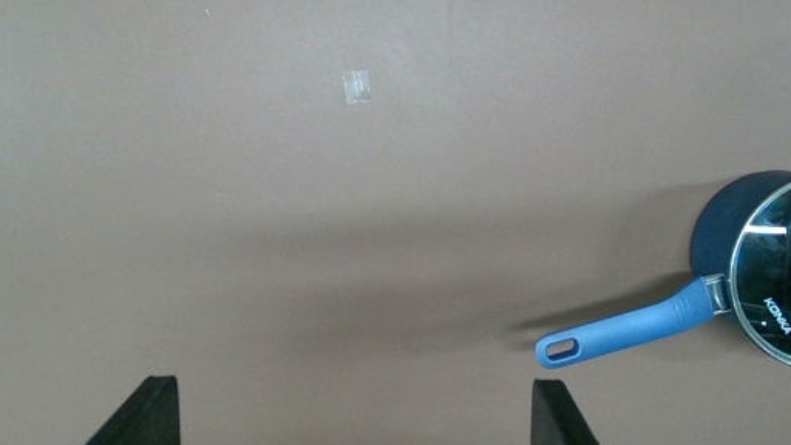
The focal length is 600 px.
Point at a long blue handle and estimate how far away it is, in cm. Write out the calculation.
Position in the image: (688, 308)
Endpoints: (540, 361), (710, 297)
Size in pixels = √((710 - 540)² + (361 - 297)²) = 182 px
True size ≈ 15.8 cm
Depth = focal length × true size / size in pixels = 600 × 15.8 / 182 = 52.1 cm
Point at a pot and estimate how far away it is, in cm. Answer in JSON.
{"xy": [787, 246], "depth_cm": 49.8}
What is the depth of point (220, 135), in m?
0.58
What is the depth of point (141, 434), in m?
0.13
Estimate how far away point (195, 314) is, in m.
0.59
